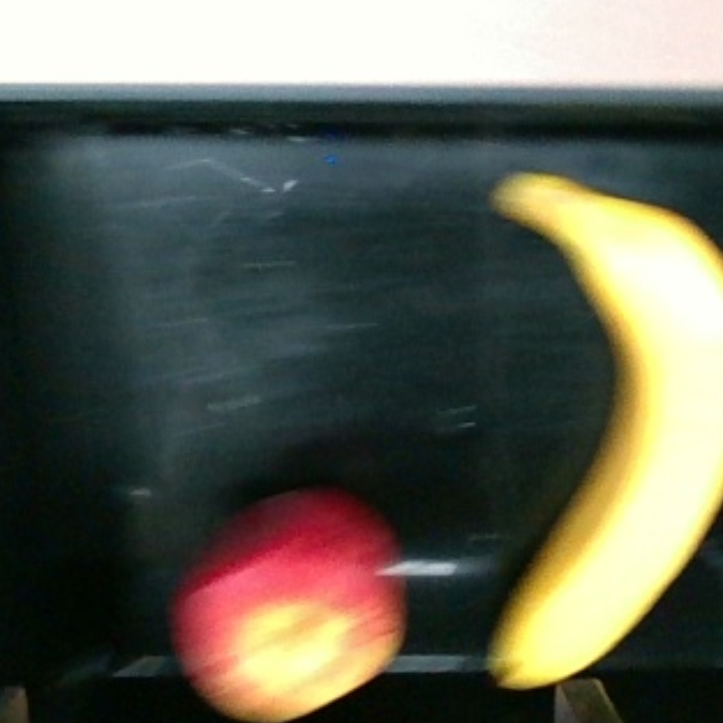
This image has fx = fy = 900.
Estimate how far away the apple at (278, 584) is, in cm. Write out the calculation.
Physical size ≈ 7.2 cm
Endpoints: (243, 514), (335, 698)
Apparent size = √((335 − 243)² + (698 − 514)²) = 206 px
Depth = focal length × physical size / apparent size = 900 × 7.2 / 206 = 31.5 cm
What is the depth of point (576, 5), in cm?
29.6
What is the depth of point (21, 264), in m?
0.310
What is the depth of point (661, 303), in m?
0.289
